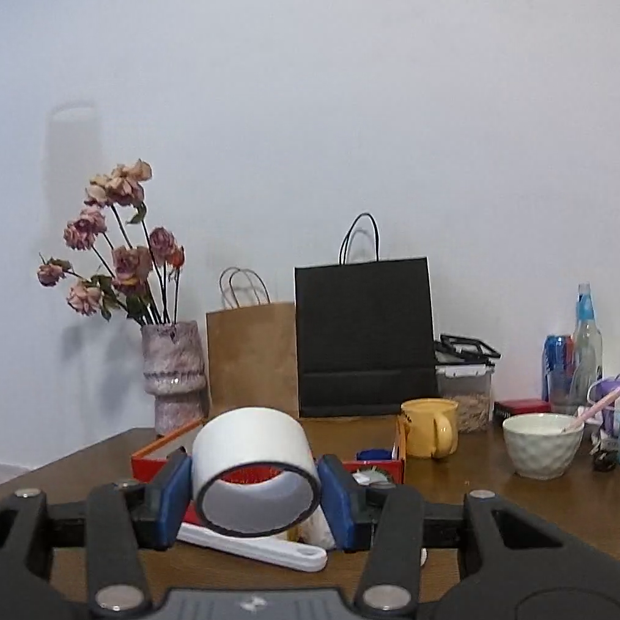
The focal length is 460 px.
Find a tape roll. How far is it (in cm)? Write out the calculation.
Location: (249, 435)
Edge pixels: (192, 475), (315, 467)
Apparent size = √((315 − 192)² + (475 − 467)²) = 123 px
Physical size ≈ 3.6 cm
Depth = focal length × physical size ÷ apparent size = 460 × 3.6 ÷ 123 = 13.5 cm
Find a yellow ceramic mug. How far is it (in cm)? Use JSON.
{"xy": [425, 422], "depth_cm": 66.2}
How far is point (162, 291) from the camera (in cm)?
90.6
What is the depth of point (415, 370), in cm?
78.4
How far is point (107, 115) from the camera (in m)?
1.066
